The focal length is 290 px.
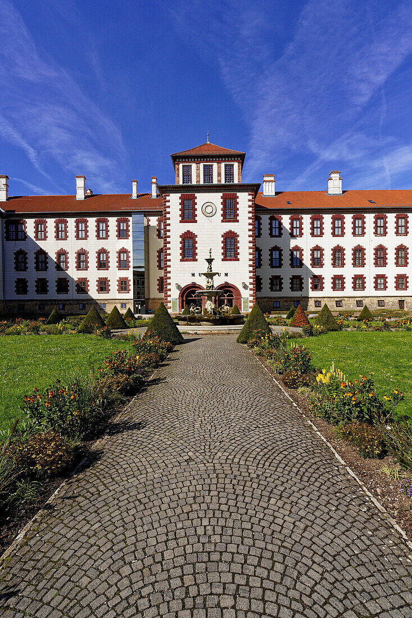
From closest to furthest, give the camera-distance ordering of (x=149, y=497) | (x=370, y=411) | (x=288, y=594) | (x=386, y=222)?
(x=288, y=594) → (x=149, y=497) → (x=370, y=411) → (x=386, y=222)

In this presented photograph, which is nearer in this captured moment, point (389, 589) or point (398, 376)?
point (389, 589)

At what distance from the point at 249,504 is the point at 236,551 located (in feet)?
2.34

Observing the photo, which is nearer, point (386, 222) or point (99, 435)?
point (99, 435)

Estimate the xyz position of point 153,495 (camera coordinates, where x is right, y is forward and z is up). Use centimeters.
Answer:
(-69, 377, -244)

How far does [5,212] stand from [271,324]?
34.4 m

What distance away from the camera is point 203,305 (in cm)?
2841

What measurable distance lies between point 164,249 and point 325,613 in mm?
28209

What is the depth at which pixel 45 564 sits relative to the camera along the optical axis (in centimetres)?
282

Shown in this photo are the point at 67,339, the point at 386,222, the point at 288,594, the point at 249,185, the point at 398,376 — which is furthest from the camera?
the point at 386,222

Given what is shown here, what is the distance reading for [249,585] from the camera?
2.56 meters

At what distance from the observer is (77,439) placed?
5020 millimetres

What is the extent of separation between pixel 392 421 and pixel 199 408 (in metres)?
3.78

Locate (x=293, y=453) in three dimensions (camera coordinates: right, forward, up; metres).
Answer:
(1.45, 4.76, -2.39)

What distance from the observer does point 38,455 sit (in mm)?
4152

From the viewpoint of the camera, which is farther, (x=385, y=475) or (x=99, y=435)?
(x=99, y=435)

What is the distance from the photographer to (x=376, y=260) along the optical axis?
34438mm

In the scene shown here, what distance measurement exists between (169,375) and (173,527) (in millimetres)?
6182

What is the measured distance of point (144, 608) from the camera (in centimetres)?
238

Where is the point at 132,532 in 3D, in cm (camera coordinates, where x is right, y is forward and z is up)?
(-81, 318, -246)

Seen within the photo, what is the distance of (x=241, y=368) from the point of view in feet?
32.5

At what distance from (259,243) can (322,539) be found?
1309 inches

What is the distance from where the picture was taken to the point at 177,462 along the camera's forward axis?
451 cm
